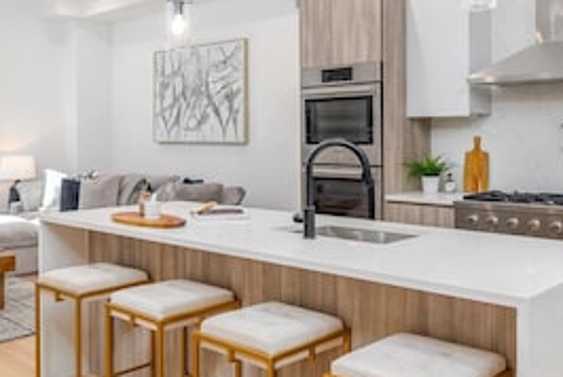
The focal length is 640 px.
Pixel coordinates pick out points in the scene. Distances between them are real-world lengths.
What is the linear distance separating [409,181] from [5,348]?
2791 millimetres

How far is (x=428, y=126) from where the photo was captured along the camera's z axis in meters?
4.62

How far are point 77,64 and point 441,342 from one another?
6558 millimetres

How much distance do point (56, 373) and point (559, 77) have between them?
320 centimetres

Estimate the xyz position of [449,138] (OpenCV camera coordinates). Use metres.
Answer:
(1.21, -0.36, 4.53)

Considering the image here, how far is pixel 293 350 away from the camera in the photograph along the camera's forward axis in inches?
81.7

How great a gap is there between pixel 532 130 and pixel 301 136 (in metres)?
1.67

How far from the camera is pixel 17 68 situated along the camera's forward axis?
24.0ft

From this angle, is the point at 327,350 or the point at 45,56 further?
the point at 45,56

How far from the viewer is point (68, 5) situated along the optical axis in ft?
23.9

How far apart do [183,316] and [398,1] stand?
2.86 metres

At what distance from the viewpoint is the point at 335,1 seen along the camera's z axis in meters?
4.56

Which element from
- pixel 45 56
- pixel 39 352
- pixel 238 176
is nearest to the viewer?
pixel 39 352

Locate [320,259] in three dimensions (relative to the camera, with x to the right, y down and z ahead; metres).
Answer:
(0.13, 0.22, 2.01)

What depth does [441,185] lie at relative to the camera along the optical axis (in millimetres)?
4457

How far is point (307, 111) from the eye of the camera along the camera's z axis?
4817 mm

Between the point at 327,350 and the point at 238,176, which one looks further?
the point at 238,176

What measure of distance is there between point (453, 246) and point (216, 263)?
1074 millimetres

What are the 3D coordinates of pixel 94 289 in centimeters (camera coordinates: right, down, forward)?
(-80, 43, 285)

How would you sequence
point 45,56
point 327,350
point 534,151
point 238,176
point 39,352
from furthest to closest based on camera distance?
point 45,56, point 238,176, point 534,151, point 39,352, point 327,350

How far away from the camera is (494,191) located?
161 inches

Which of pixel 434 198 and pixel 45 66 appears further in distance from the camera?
pixel 45 66

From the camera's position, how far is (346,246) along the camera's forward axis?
7.39 feet
